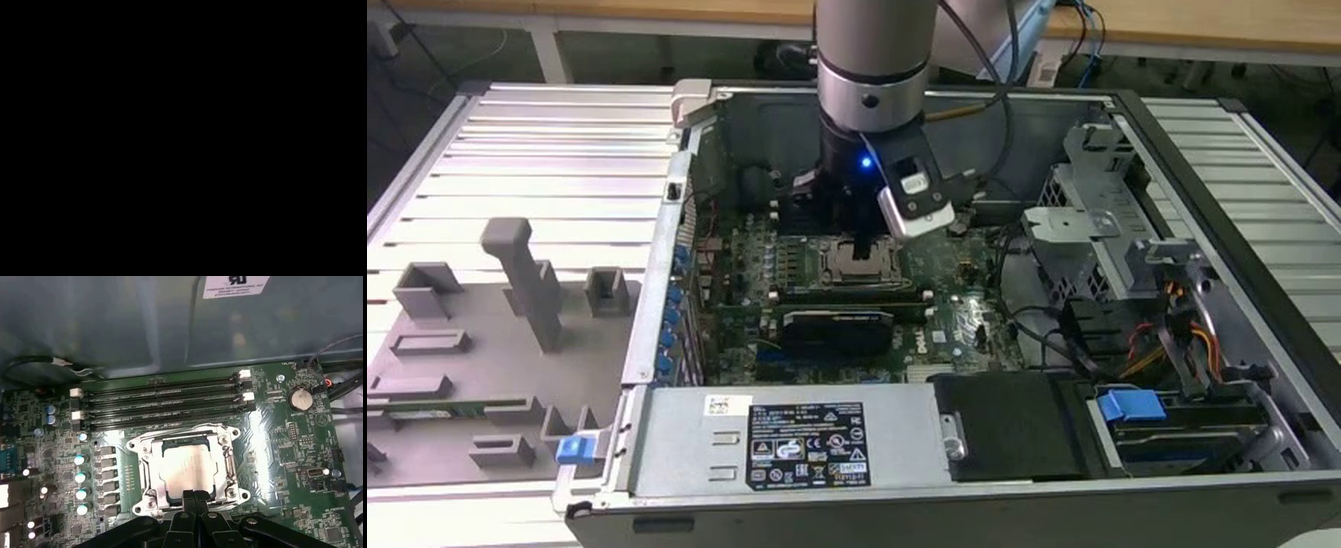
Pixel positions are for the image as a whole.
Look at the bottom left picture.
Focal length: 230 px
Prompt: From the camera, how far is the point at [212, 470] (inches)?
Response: Looks like 7.6 inches.

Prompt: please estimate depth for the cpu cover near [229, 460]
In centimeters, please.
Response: I'd say 19.8 centimeters.

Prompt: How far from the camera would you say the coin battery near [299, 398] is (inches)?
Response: 8.1 inches, roughly.

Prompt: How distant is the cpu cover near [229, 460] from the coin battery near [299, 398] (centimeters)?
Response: Roughly 8.6 centimeters in a straight line.

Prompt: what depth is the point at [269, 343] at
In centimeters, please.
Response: Roughly 17.8 centimeters from the viewpoint.

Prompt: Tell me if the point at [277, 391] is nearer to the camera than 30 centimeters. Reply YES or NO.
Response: YES

